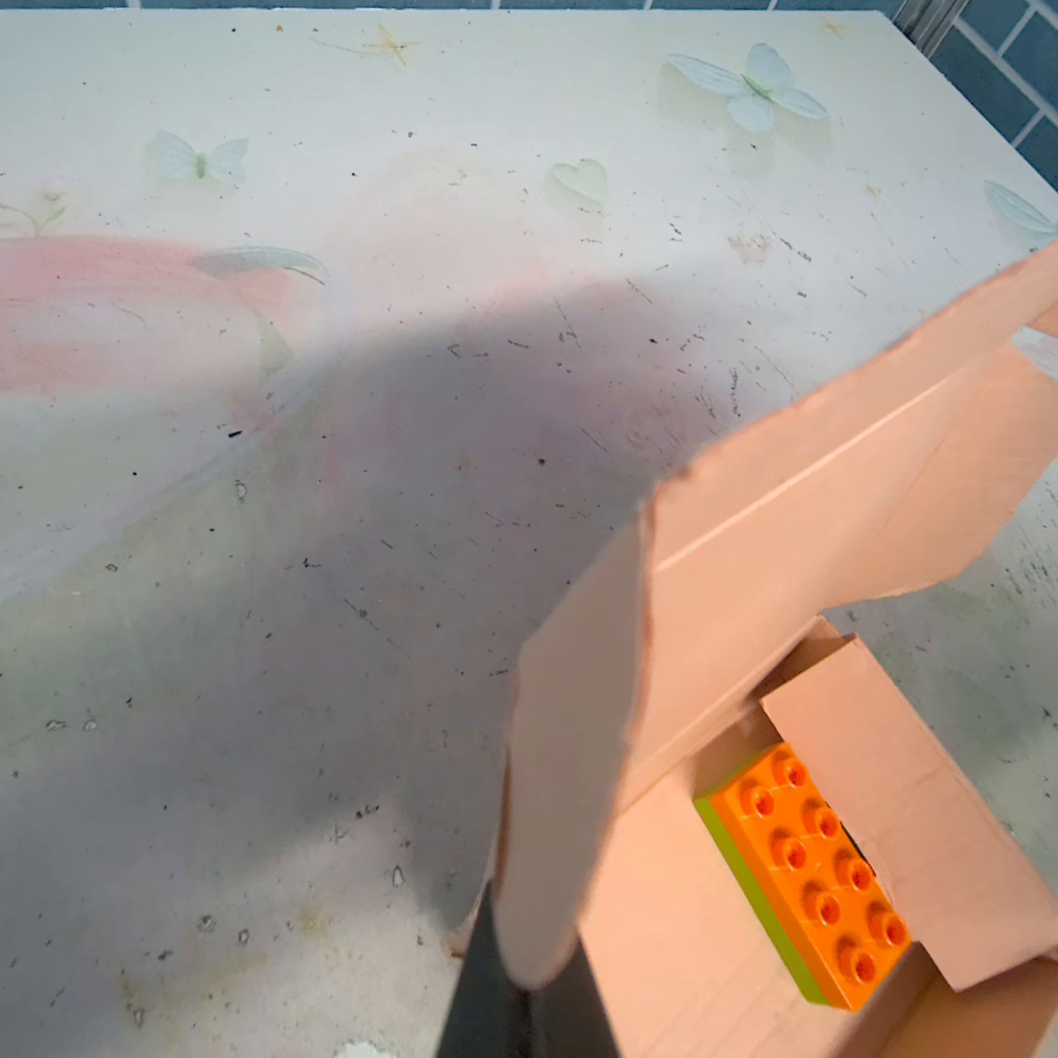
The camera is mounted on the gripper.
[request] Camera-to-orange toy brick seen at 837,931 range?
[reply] About 20.1 cm.
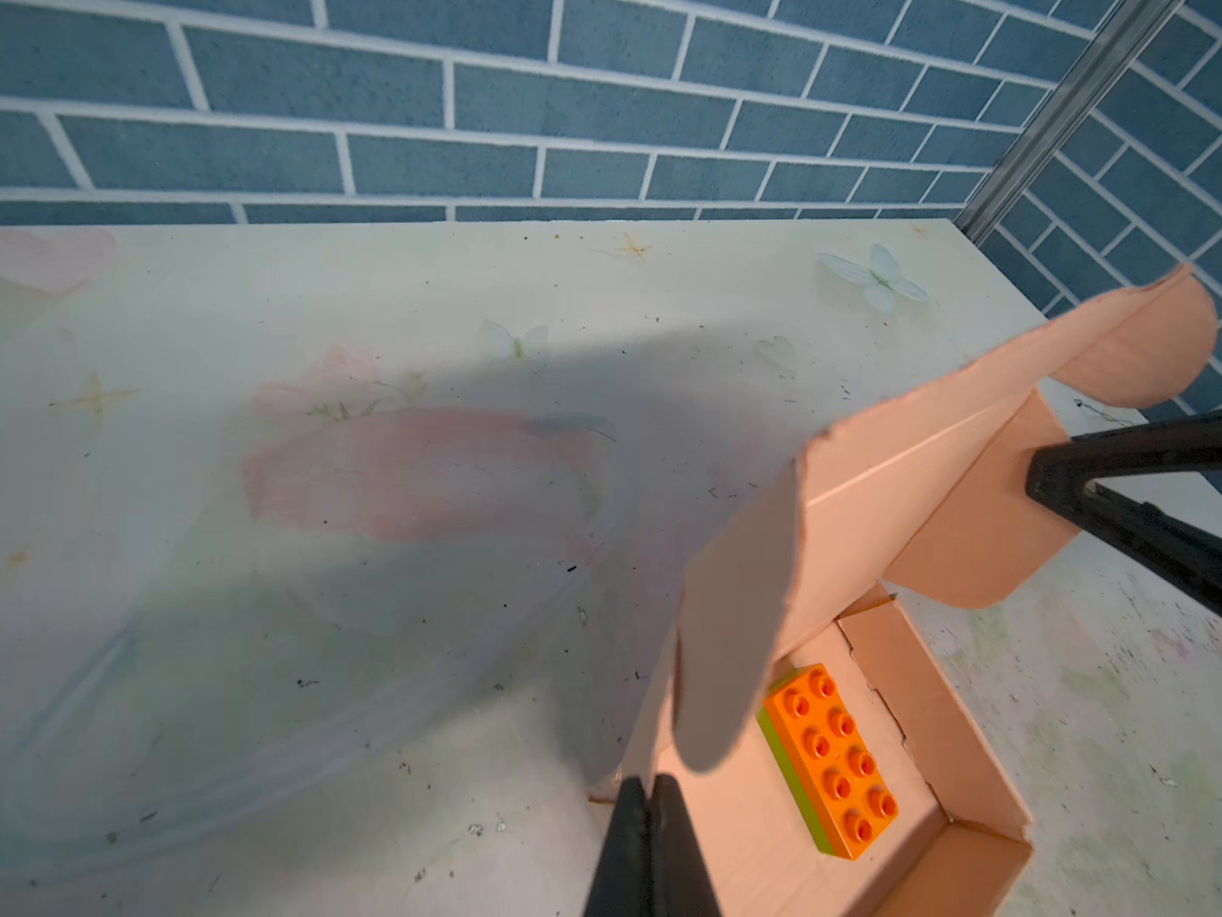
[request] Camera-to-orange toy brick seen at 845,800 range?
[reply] About 21.1 cm.
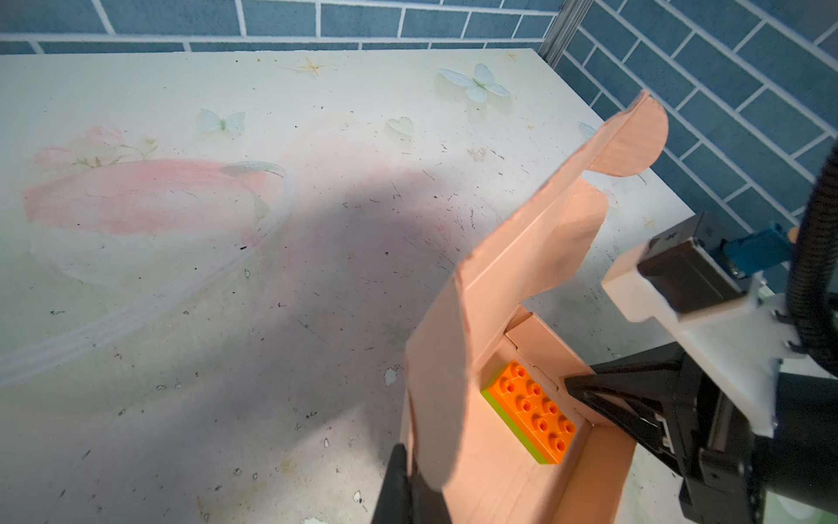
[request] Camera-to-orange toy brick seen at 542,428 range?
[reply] About 21.3 cm.
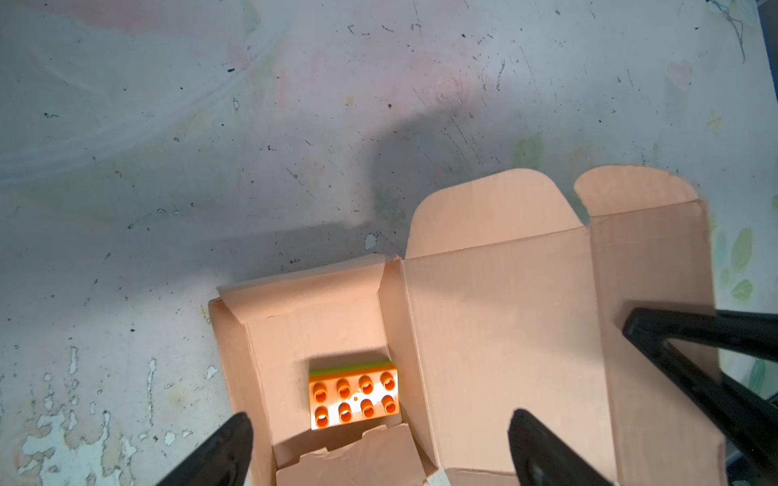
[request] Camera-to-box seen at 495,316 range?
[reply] About 15.8 cm.
